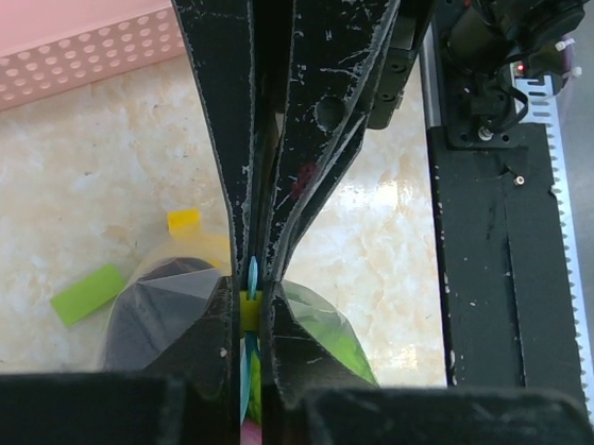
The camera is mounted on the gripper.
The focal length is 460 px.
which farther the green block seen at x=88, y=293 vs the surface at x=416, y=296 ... The surface at x=416, y=296
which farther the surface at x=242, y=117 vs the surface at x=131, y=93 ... The surface at x=131, y=93
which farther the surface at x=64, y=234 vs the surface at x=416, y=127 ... The surface at x=416, y=127
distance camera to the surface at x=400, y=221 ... 42 centimetres
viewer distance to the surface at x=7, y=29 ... 38 centimetres
